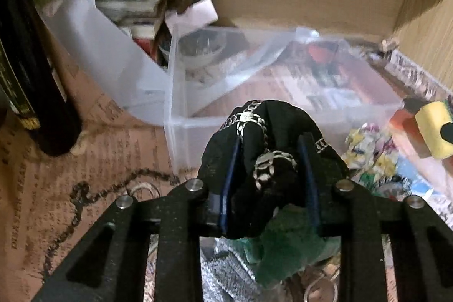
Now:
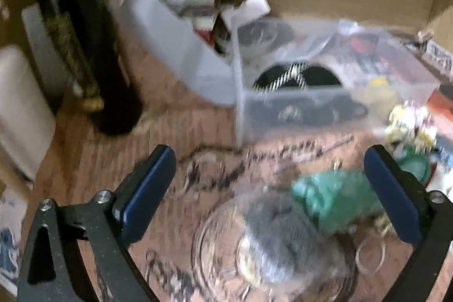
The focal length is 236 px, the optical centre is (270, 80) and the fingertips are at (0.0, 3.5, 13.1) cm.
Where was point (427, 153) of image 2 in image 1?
[387, 181]
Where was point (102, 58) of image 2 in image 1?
[35, 75]
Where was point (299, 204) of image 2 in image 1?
[237, 247]
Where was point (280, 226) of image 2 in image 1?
[215, 270]
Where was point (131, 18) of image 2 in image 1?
[65, 27]
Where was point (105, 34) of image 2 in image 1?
[38, 48]
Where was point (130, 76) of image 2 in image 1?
[67, 91]
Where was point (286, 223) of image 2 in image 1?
[222, 267]
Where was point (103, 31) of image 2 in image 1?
[36, 44]
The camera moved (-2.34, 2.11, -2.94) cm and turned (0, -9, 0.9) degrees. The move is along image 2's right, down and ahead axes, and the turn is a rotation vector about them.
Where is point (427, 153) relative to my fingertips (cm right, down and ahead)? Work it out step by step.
Same point in image 1: (387, 181)
Lens distortion: significant, but it mostly cancels in the depth
Without the rotation = (387, 181) rotated by (0, 9, -0.9) degrees = (439, 189)
Parallax in y = 189 - 153 = 36 px
Pixels from centre = 189 - 80 = 109 px
Depth = (focal length × move down - pixels from centre × move ahead) / parallax = (236 × 2.11 - 109 × (-2.94)) / 36 = (497.96 - (-320.46)) / 36 = 818.42 / 36 = 22.7 cm
Right of the camera ≈ 18.7 cm
Down from the camera ≈ 8.6 cm
Offset = (right, down, depth) - fingertips = (18.7, 8.6, 22.7) - (0.0, 3.5, 13.1) = (18.7, 5.1, 9.6) cm
Between the fingers? no
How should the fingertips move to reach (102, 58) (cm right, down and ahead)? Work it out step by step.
Same point in image 1: (35, 75)
Lens distortion: too large to triangulate
Depth by eye ≈ 20.1 cm
Right of the camera ≈ -17.7 cm
Down from the camera ≈ -2.3 cm
Offset = (right, down, depth) - fingertips = (-17.7, -2.3, 20.1) - (0.0, 3.5, 13.1) = (-17.7, -5.8, 7.0) cm
Between the fingers? no
